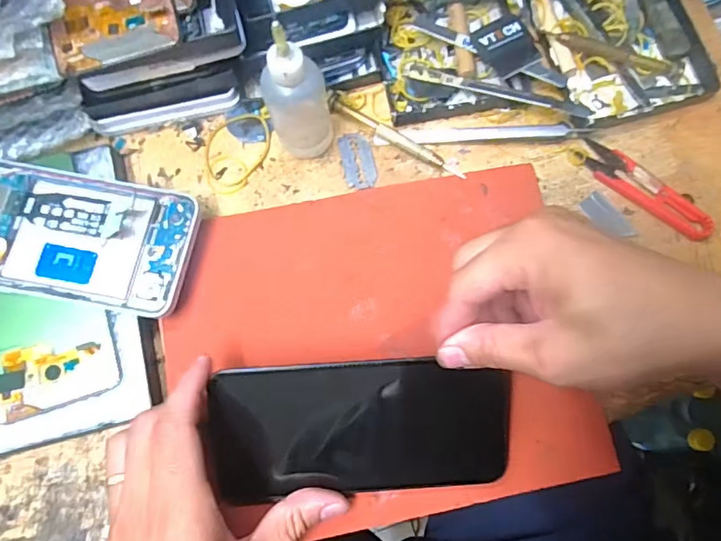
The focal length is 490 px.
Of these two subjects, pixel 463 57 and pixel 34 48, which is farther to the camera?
pixel 463 57

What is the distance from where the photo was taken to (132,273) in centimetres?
30.6

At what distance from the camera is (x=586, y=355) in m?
0.197

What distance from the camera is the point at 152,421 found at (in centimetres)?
25.2

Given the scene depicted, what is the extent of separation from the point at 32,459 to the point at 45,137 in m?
0.198

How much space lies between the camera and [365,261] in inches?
12.65

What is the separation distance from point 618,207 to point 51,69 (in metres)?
0.351

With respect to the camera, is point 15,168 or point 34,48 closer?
point 34,48

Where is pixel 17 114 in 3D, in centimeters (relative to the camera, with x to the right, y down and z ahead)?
(-20.7, -9.4, 32.0)

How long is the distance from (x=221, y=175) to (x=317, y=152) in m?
0.066

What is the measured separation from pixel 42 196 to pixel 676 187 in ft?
1.344

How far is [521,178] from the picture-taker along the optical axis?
329mm

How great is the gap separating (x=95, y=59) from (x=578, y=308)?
0.282 meters

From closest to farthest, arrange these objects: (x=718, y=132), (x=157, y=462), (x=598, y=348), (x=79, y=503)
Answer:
1. (x=598, y=348)
2. (x=157, y=462)
3. (x=79, y=503)
4. (x=718, y=132)

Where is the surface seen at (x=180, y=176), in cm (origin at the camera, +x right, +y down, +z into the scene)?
(-12.0, -6.3, 34.6)

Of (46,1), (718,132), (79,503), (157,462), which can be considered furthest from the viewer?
(718,132)

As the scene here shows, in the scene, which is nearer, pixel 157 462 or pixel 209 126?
pixel 157 462

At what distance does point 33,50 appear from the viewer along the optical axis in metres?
0.282

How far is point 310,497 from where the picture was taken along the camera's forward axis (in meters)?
0.267

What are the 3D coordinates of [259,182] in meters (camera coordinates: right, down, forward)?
(-0.067, -0.059, 0.342)

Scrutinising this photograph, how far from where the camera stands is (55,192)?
1.041 ft

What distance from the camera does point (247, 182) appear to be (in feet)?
1.125

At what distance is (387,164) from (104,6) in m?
0.183
